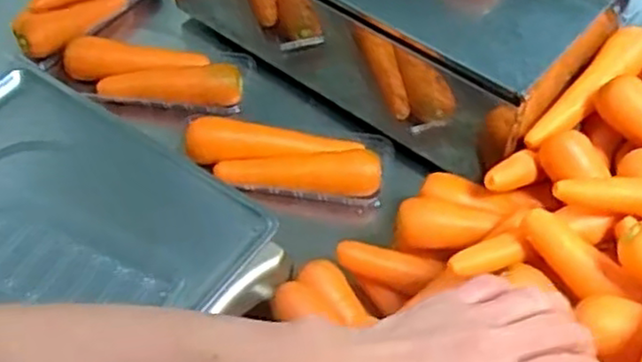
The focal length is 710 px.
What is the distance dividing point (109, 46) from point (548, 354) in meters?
0.633

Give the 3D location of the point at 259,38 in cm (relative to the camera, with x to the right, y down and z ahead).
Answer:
(-7.8, -17.8, 88.6)

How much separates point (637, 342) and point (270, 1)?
56.5 cm

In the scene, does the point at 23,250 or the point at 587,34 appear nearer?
the point at 23,250

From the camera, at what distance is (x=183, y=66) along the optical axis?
81.0 centimetres

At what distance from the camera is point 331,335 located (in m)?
0.364

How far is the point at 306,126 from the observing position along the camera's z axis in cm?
81.1

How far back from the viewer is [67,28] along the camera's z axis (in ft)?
2.807

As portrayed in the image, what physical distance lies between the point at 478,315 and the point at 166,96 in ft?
1.752

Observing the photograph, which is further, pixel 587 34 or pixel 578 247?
pixel 587 34

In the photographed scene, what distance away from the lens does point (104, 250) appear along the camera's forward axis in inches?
23.09

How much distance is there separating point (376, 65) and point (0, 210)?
37.3 cm

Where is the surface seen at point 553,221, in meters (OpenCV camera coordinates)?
(0.179, 0.031, 0.549)

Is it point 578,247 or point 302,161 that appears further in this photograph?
point 302,161

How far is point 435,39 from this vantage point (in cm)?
70.2

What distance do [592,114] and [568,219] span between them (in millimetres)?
161

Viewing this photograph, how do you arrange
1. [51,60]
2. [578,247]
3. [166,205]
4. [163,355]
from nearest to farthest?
1. [163,355]
2. [578,247]
3. [166,205]
4. [51,60]

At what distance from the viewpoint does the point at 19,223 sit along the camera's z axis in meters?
0.605

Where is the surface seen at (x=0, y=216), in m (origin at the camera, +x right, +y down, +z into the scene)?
(-0.276, 0.031, 0.608)

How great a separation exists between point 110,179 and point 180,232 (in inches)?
3.49

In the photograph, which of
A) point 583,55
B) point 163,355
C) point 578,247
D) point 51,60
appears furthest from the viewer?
point 51,60

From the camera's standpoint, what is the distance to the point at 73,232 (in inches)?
23.66

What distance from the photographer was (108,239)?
59.6cm
